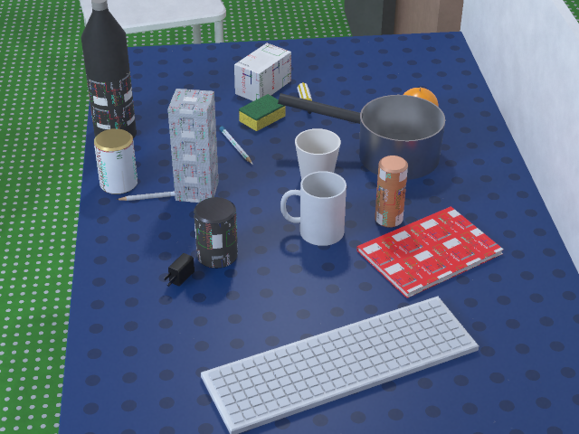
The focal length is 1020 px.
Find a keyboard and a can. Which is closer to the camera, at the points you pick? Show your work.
Keyboard: pixel (336, 364), depth ≈ 162.5 cm
Can: pixel (116, 161), depth ≈ 194.6 cm
Comparison: 162.5 < 194.6
Answer: keyboard
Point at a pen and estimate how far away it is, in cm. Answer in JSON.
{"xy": [147, 196], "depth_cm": 198.2}
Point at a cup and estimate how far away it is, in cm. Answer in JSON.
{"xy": [317, 151], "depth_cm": 204.6}
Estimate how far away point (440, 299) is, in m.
1.748
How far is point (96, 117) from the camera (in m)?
2.098
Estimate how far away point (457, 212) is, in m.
1.939
